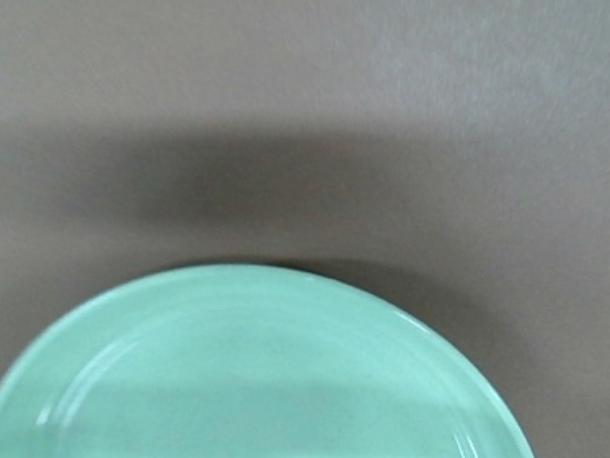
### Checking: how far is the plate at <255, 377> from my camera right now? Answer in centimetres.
Roughly 21.8cm.

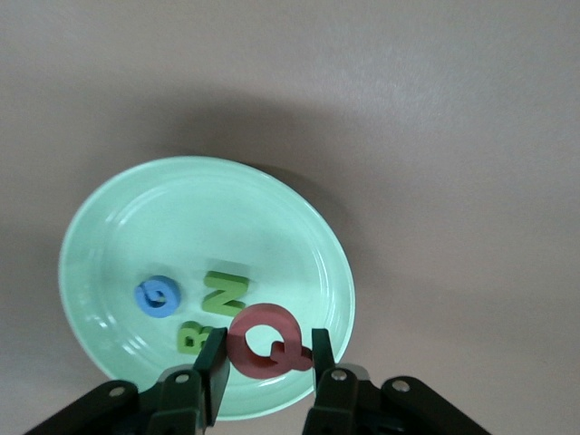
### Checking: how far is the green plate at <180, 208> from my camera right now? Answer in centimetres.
Roughly 23.6cm.

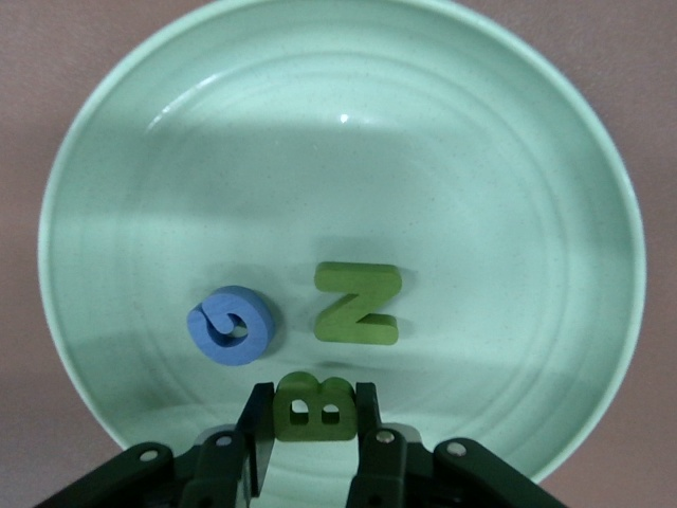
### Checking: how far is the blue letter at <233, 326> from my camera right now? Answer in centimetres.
Roughly 15.6cm.

